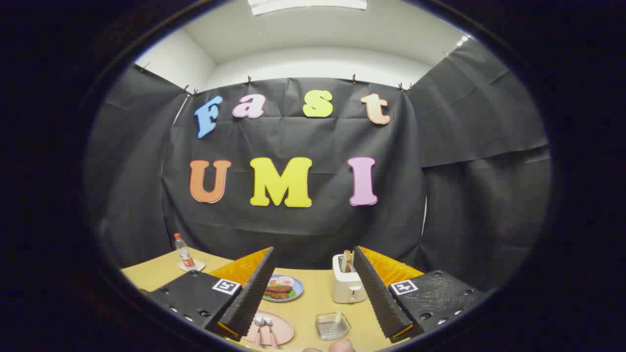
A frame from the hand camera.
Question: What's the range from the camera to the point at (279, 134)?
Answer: 34.3in

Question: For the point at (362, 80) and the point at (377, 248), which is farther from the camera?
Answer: The point at (362, 80)

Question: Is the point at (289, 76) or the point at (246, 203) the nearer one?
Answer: The point at (246, 203)

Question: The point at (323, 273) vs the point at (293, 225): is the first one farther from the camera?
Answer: No

